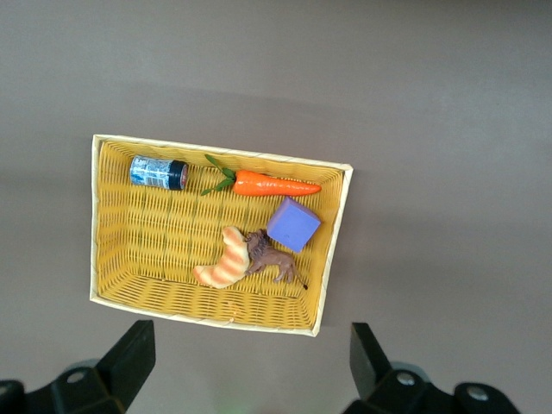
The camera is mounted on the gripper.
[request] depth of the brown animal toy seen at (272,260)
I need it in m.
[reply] Roughly 0.574 metres.
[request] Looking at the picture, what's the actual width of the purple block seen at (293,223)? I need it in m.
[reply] Roughly 0.069 metres.
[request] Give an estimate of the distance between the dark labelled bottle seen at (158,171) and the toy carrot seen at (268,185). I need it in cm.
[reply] Roughly 17.3 centimetres.
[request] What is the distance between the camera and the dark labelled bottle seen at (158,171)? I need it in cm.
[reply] Roughly 51.7 centimetres.
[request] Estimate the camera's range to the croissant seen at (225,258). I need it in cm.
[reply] Roughly 57.2 centimetres.
